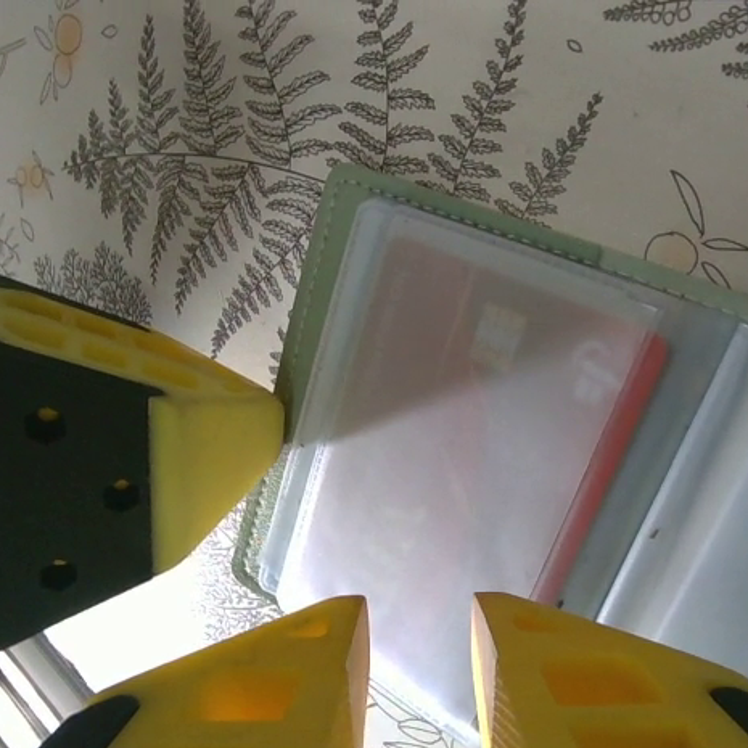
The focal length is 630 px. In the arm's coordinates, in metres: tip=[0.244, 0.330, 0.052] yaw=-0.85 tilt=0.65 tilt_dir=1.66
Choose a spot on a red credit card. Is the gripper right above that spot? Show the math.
Red credit card: at (497, 419)
Spot straight below the gripper: (500, 563)
Offset right in the picture ≈ 0.000 m
Offset up in the picture ≈ 0.028 m
Picture right, in the arm's axes = (cos(yaw), sin(yaw)) = (cos(-0.85), sin(-0.85)) = (0.660, -0.751)
Picture up, in the arm's axes = (-sin(yaw), cos(yaw)) = (0.751, 0.660)
Move = offset right · picture right + offset up · picture up = 0.000 · (0.660, -0.751) + 0.028 · (0.751, 0.660) = (0.021, 0.018) m
New position = tip + move = (0.244, 0.330) + (0.021, 0.018) = (0.265, 0.348) m
Length of the move = √(0.021² + 0.018²) = 0.028 m
Lined up (within 0.02 m)? 0.028 ≥ 0.02, so no
